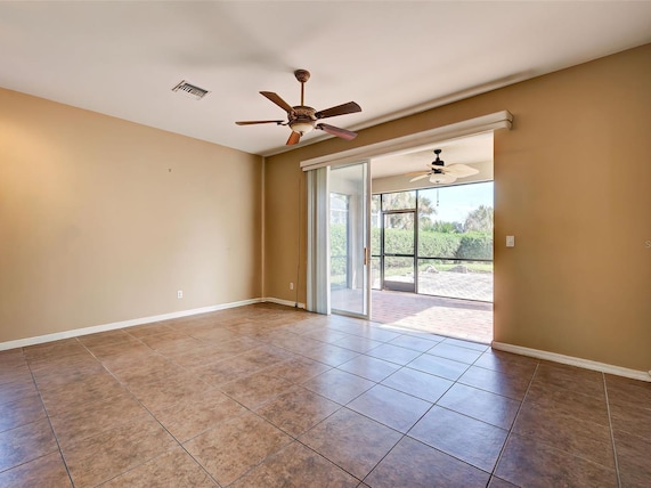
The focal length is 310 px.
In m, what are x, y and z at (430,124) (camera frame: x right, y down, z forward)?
(1.36, -1.55, 3.99)

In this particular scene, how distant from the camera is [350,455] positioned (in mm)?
1790

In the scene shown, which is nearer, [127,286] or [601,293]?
[601,293]

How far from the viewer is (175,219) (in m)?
4.95

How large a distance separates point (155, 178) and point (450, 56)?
4.29 meters

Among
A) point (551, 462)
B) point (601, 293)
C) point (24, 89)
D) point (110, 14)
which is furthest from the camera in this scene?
point (24, 89)

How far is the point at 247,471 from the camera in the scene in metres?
1.66

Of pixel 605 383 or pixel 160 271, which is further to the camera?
pixel 160 271

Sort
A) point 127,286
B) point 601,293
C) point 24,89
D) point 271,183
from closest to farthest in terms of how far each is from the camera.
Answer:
1. point 601,293
2. point 24,89
3. point 127,286
4. point 271,183

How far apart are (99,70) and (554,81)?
4.64 m

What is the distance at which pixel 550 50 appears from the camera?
284 cm

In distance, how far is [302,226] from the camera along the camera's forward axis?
565 centimetres

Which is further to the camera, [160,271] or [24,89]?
[160,271]

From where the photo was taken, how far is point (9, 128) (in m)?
3.48

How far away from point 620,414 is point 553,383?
0.49 meters

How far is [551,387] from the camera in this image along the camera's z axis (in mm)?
2611

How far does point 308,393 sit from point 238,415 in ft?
1.88

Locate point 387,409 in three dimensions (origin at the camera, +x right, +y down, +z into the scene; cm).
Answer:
(45, 123, 227)

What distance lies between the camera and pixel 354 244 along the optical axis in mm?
5042

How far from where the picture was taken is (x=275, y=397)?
2458mm

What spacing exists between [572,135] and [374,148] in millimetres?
2281

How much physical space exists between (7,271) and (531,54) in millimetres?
5997

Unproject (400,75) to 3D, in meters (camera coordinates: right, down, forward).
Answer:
(0.79, -1.78, 3.26)
